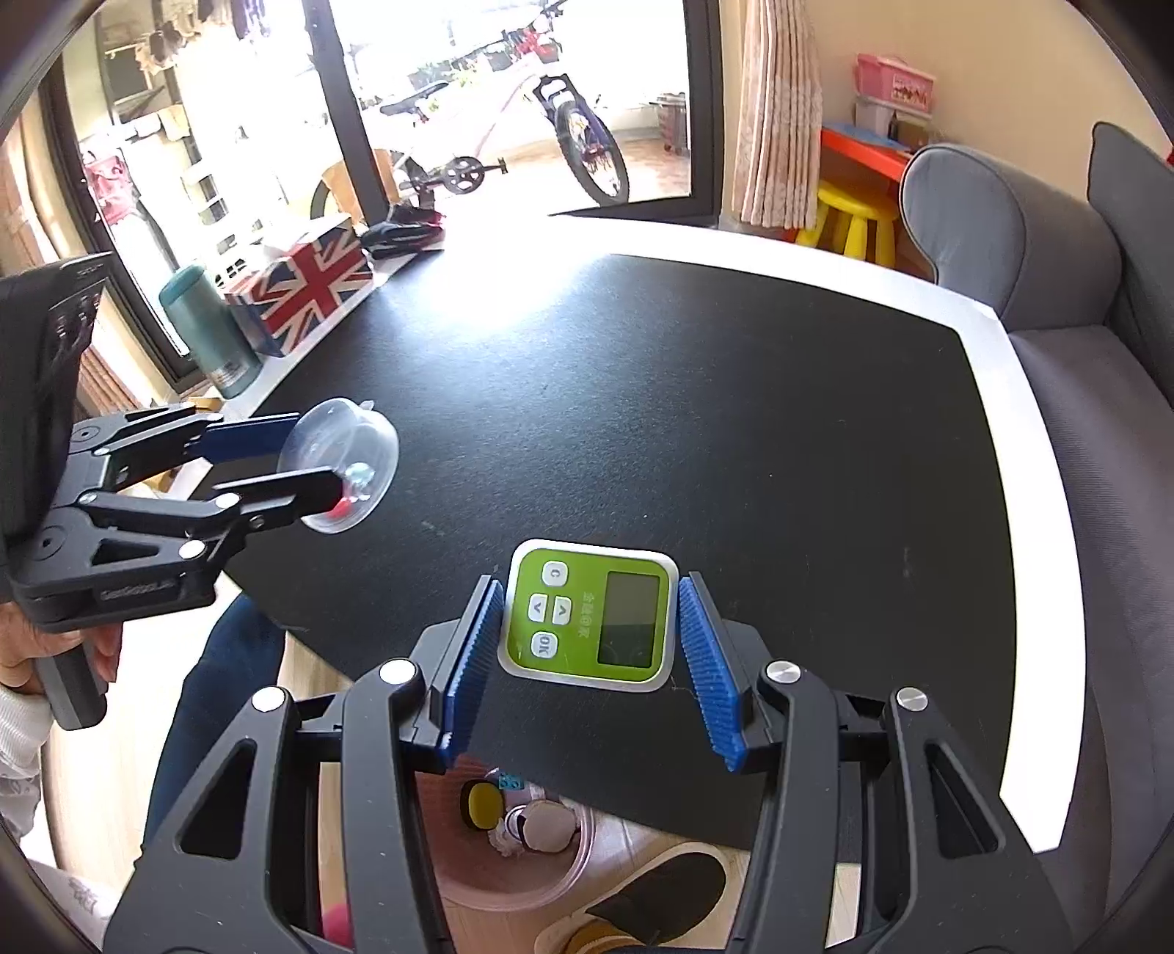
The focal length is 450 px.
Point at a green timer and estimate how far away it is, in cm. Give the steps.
Location: (588, 614)
Opposite edges: (581, 685), (599, 546)
Apparent span = √((599 - 581)² + (685 - 546)²) = 140 px
Actual span ≈ 3.8 cm
Depth = focal length · actual span / apparent span = 450 · 3.8 / 140 = 12.2 cm
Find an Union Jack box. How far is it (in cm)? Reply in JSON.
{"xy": [279, 303], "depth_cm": 38.1}
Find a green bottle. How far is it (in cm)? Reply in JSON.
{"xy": [226, 372], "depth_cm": 36.5}
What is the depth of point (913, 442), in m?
0.249
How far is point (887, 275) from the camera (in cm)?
37.8
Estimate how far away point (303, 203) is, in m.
2.037
